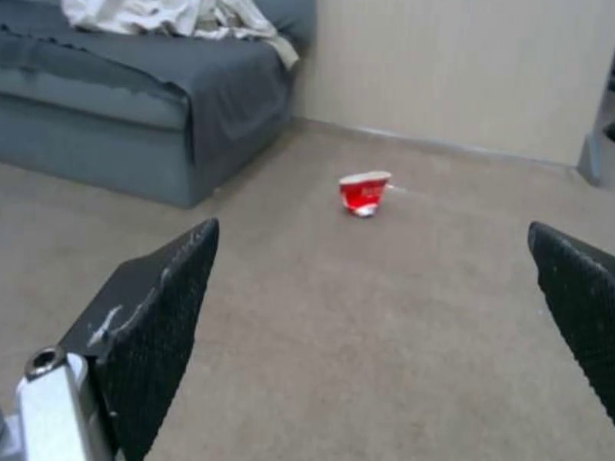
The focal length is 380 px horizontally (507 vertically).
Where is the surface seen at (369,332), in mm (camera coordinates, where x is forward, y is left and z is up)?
(682, -114, -140)

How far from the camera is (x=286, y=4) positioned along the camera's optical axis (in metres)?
1.319

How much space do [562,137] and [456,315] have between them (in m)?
0.981

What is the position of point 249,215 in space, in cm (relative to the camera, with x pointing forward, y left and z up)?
(97.7, 14.7, 2.8)

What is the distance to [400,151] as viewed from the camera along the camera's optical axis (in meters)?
1.385

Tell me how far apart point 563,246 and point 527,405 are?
0.599 meters

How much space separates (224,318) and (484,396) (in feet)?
1.479

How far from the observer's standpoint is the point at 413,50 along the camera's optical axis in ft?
4.566

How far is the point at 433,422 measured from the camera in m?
0.548

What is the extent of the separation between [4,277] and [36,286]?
0.072 m

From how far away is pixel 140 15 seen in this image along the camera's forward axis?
1.106 meters

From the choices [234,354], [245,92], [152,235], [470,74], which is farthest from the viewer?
[470,74]

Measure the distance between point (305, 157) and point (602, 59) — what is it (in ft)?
3.501

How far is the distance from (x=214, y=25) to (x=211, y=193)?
42.9 cm

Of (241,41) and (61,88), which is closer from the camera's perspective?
(61,88)

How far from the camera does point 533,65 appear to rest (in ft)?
4.275

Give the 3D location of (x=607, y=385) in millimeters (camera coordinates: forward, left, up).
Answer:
(85, -72, -28)

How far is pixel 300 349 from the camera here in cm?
63.5

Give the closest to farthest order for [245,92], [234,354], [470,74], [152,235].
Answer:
[234,354] < [152,235] < [245,92] < [470,74]

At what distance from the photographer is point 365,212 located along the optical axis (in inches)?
39.86

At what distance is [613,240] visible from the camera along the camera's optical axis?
1.000m

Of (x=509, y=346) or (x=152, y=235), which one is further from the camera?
(x=152, y=235)

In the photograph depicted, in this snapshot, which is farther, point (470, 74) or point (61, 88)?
point (470, 74)
